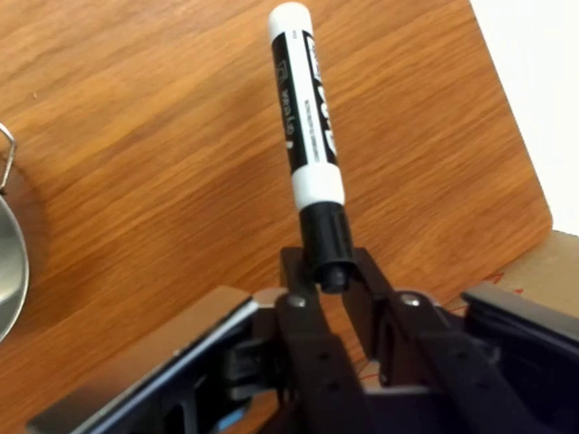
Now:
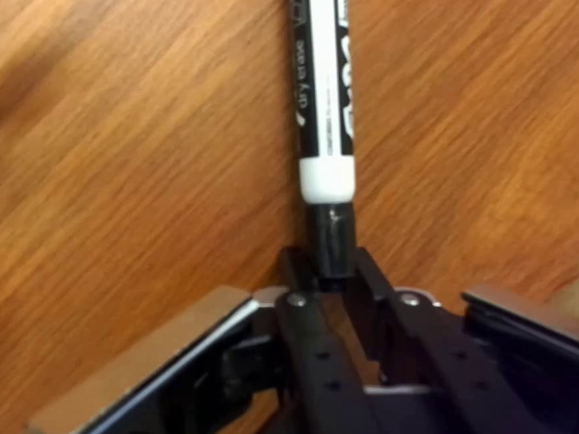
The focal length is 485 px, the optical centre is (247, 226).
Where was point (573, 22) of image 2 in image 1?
[473, 163]
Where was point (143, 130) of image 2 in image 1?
[213, 165]
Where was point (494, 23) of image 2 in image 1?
[427, 153]
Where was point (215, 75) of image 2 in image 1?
[261, 143]
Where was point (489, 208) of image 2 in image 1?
[399, 258]
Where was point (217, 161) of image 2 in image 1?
[249, 192]
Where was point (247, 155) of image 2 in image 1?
[267, 193]
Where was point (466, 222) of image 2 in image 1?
[383, 263]
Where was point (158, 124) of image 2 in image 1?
[222, 163]
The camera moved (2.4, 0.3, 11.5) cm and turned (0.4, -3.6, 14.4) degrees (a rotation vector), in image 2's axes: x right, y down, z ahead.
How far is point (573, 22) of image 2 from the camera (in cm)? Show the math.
In image 1: (473, 163)
Lens distortion: small
Without the rotation = (473, 163) rotated by (-0.4, 3.6, -14.4) degrees = (487, 105)
Shift in x = 487 - 573 = -86 px
Pixels from centre = 487 - 247 = 240 px
Depth = (focal length × move right - pixels from centre × move ahead) / shift = (485 × 2.4 - 240 × 11.5) / (-86) = (1164 - 2760) / (-86) = -1596 / (-86) = 18.6 cm
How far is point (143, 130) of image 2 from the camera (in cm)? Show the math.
In image 1: (213, 165)
Lens distortion: small
Without the rotation = (213, 165) rotated by (-0.4, 3.6, -14.4) degrees = (230, 175)
Shift in x = 230 - 143 = 87 px
Pixels from centre = 230 - 247 = -17 px
Depth = (focal length × move right - pixels from centre × move ahead) / shift = (485 × 2.4 - (-17) × 11.5) / 87 = (1164 - (-195.5)) / 87 = 1359.5 / 87 = 15.6 cm
